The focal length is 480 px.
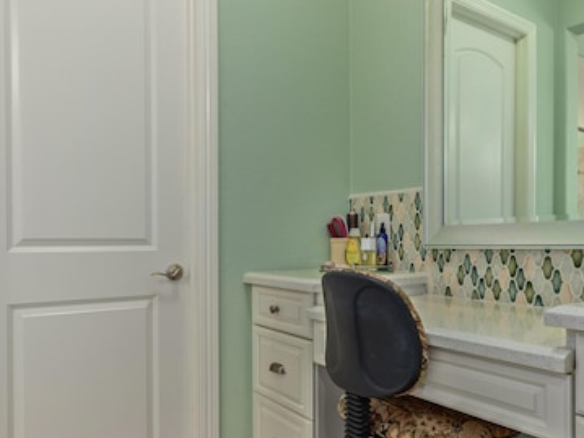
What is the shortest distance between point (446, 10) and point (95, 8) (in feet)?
4.35

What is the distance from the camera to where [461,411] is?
3.73 feet

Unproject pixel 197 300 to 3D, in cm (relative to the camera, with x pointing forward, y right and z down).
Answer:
(196, -37, 33)

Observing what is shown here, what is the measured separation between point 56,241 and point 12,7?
810 millimetres

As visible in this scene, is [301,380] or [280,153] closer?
[301,380]

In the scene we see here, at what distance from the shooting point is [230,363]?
2025mm

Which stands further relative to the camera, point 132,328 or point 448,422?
point 132,328

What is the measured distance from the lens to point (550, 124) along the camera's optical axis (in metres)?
1.48

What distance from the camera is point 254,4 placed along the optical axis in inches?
84.5

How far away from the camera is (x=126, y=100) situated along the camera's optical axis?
76.5 inches

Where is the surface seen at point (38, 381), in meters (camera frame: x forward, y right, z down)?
(1.75, -0.88, 0.58)

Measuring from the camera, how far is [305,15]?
7.47 ft

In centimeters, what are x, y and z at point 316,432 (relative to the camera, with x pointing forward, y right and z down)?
(166, 9, 75)

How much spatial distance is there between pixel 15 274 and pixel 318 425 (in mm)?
1166

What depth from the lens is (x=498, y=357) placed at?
1026 mm

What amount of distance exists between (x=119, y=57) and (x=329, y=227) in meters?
1.11

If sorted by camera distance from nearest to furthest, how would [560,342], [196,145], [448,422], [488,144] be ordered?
1. [560,342]
2. [448,422]
3. [488,144]
4. [196,145]

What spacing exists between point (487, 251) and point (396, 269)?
47 centimetres

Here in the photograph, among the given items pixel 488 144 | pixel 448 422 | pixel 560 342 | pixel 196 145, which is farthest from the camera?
pixel 196 145

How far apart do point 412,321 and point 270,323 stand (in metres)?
0.88

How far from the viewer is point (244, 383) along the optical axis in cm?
205

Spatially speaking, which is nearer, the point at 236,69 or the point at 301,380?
the point at 301,380

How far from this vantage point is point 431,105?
1890 millimetres
